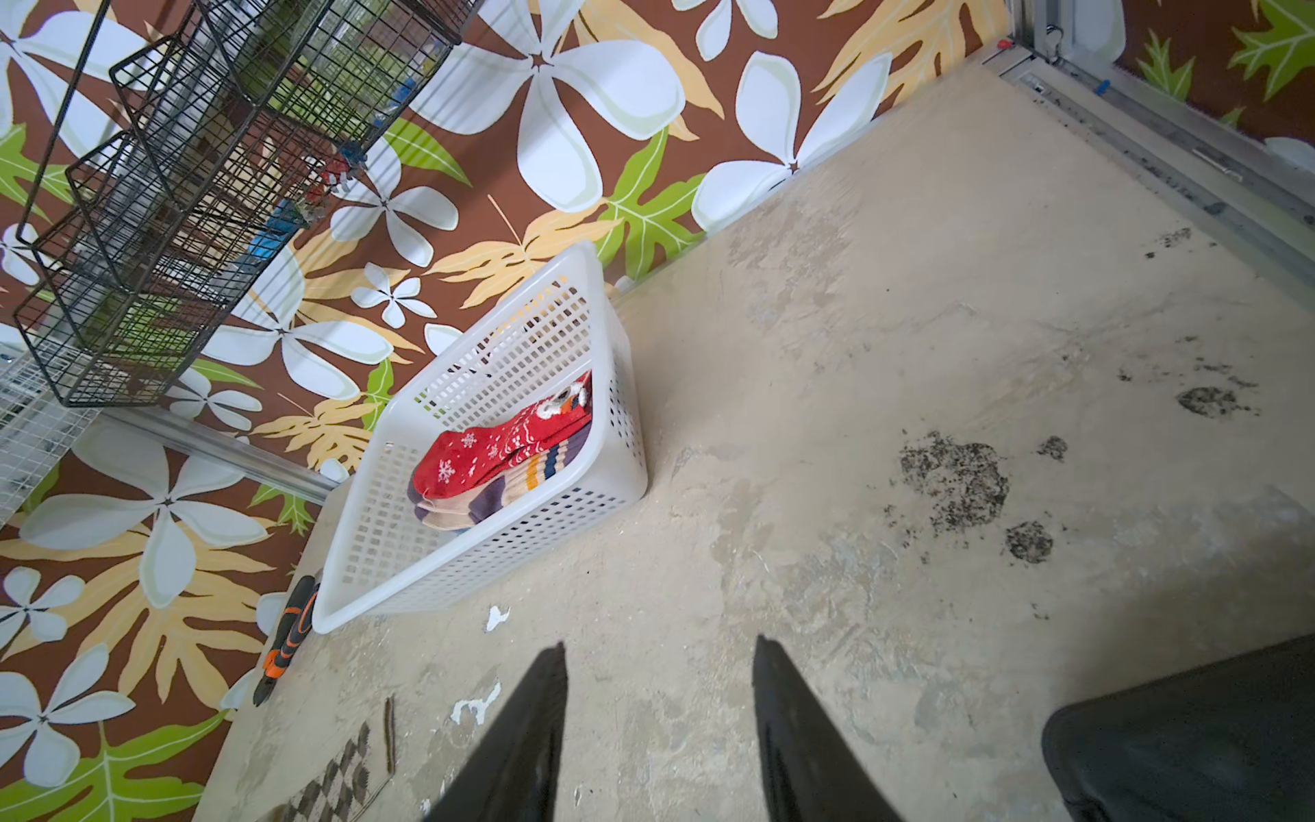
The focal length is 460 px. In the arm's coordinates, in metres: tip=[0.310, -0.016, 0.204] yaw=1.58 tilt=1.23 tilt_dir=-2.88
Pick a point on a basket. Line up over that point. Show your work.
Basket: at (559, 301)
Spot straight below the gripper: (896, 755)
Gap right in the picture ≈ -0.202 m
Gap up in the picture ≈ 0.371 m
Picture right, in the arm's axes = (cos(yaw), sin(yaw)) = (cos(1.58), sin(1.58)) = (-0.009, 1.000)
Picture up, in the arm's axes = (-sin(yaw), cos(yaw)) = (-1.000, -0.009)
Move = gap right × picture right + gap up × picture up = -0.202 × (-0.009, 1.000) + 0.371 × (-1.000, -0.009) = (-0.369, -0.205) m
Target = tip + move = (0.310, -0.016) + (-0.369, -0.205) = (-0.059, -0.221) m
Length of the move = √((-0.369)² + (-0.205)²) = 0.422 m
Lined up already (within 0.02 m)? 0.422 ≥ 0.02, so no
